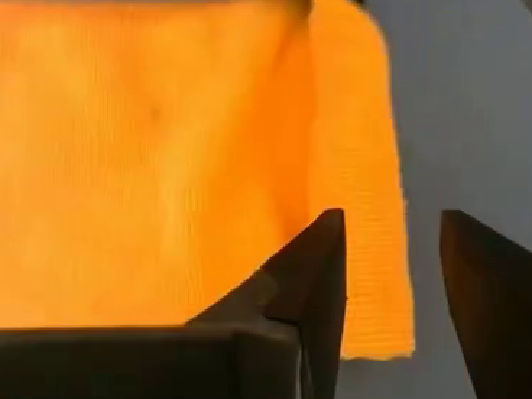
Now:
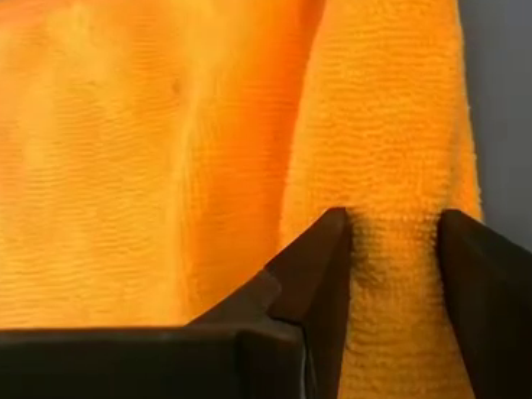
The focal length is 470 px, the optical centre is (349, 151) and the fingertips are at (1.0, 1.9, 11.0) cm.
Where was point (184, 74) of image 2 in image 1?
[164, 104]
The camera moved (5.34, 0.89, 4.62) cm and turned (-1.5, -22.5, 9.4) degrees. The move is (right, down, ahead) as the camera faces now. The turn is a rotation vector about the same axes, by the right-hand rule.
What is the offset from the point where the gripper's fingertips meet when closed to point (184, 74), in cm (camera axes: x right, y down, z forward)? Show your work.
Same point in image 1: (164, 104)
Lens distortion: small
Corrected for the turn = (164, 104) rotated by (1.5, 22.5, -9.4) degrees = (351, 109)
Parallax in x = 351 - 184 = 167 px
Pixels from centre = 351 - 349 = 2 px
Depth = (focal length * move right - pixels from centre * move ahead) / parallax = (470 * 5.34 - 2 * 4.62) / 167 = (2509.8 - 9.24) / 167 = 2500.56 / 167 = 15.0 cm
Right of the camera = (x - centre x) * depth / focal length = (184 - 349) * 15.0 / 470 = -5.3 cm
Down from the camera = (y - centre y) * depth / focal length = (74 - 151) * 15.0 / 470 = -2.5 cm
Offset = (right, down, depth) - fingertips = (-5.3, -2.5, 15.0) - (1.0, 1.9, 11.0) = (-6.3, -4.4, 4.0) cm
Between the fingers? no
